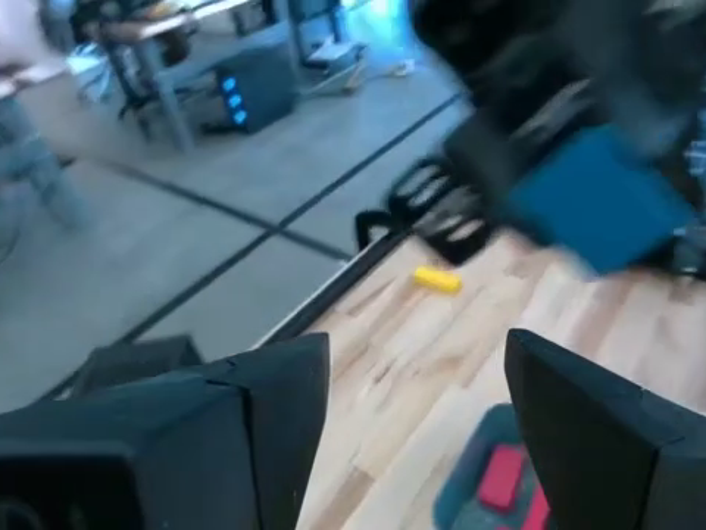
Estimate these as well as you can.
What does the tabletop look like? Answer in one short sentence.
It is a light wooden surface with a pattern of lighter and darker strips.

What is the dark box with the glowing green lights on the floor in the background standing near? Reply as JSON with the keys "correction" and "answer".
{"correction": "The lights on the dark box are blue, not green.", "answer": "It is standing near a desk."}

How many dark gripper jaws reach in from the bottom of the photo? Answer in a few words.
Two jaws

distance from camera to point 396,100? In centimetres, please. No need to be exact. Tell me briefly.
The depth of point 396,100 is 368 cm.

